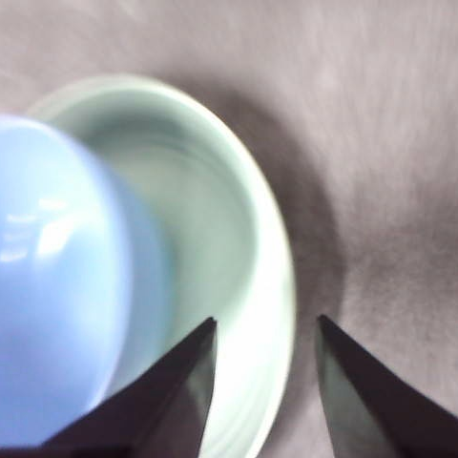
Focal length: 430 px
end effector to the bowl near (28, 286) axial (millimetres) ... 87
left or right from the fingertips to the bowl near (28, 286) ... left
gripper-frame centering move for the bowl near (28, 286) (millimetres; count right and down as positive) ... (-118, 33)
